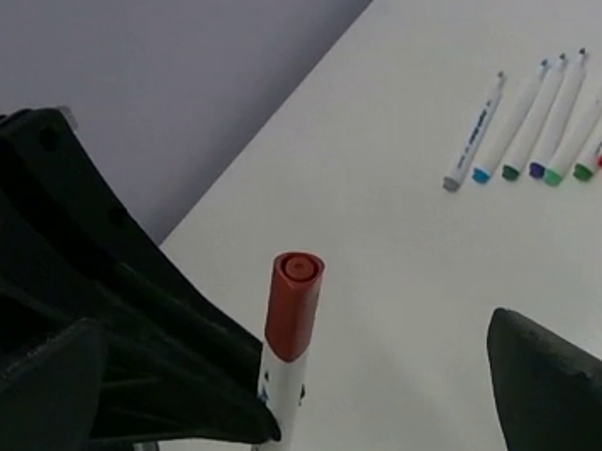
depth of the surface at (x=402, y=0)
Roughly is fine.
28 inches
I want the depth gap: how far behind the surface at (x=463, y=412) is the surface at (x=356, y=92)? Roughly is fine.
11 inches
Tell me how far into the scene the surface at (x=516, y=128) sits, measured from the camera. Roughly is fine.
20 inches
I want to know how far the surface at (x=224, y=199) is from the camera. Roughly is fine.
30 inches
